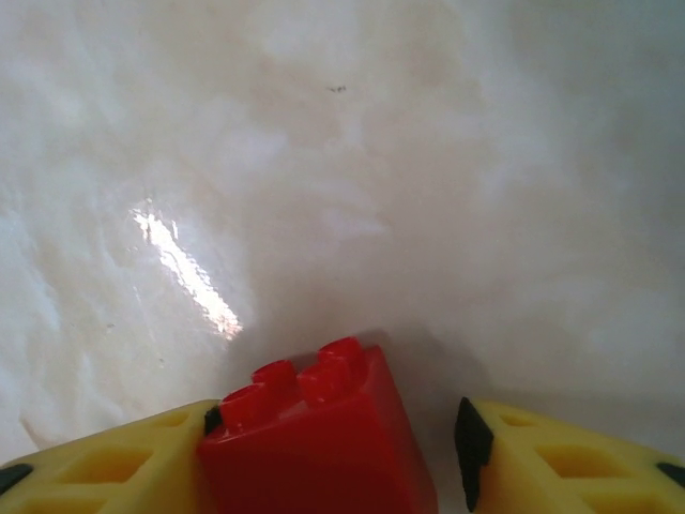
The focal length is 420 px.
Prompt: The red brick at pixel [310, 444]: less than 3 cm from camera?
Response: No.

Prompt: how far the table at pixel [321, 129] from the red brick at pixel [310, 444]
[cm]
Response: 6.6 cm.

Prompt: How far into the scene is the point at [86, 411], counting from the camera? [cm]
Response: 11.0 cm.

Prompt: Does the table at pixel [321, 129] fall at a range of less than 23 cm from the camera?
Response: Yes.

